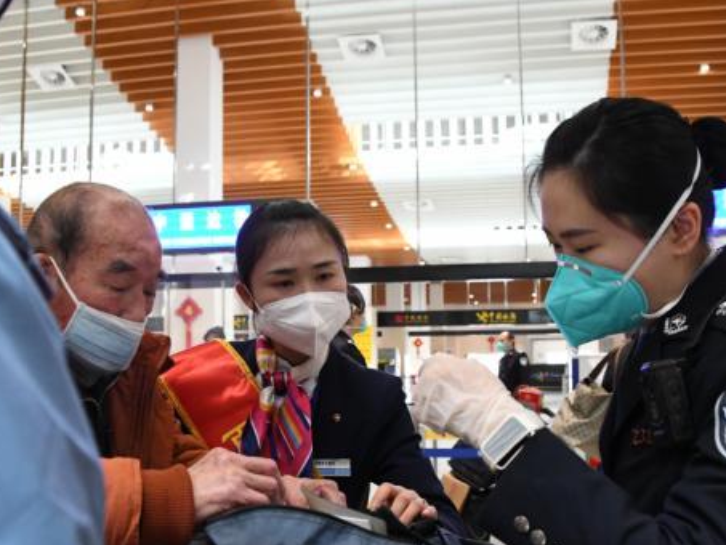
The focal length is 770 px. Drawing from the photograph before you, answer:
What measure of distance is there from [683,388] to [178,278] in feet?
19.6

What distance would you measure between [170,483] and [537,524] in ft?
1.89

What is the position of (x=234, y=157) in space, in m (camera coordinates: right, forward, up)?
(-2.00, 12.00, 1.77)

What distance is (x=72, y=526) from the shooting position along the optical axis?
0.38 m

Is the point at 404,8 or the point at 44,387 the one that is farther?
the point at 404,8

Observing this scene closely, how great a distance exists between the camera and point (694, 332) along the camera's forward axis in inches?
50.9

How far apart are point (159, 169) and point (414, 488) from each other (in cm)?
1069

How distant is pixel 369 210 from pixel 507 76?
538 centimetres

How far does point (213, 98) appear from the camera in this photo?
8889mm

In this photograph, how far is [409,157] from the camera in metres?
11.7

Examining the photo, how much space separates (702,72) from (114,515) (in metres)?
9.94

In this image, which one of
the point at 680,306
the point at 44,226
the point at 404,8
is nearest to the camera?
the point at 680,306

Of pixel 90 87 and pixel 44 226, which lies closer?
pixel 44 226

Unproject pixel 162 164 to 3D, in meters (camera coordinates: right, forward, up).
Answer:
(-3.03, 11.60, 1.63)

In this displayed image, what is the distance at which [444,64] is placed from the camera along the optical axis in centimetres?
951

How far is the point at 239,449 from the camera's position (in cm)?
171

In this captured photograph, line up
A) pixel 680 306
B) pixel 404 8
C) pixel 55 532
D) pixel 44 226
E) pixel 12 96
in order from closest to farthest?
pixel 55 532 < pixel 680 306 < pixel 44 226 < pixel 404 8 < pixel 12 96

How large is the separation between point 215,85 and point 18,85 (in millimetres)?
2960

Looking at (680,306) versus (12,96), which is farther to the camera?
(12,96)

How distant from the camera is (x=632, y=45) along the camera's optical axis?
29.6ft

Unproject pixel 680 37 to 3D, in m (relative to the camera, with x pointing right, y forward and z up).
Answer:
(3.46, 8.80, 2.56)

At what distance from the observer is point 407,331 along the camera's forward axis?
12.9 m

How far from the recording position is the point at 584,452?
1.86m
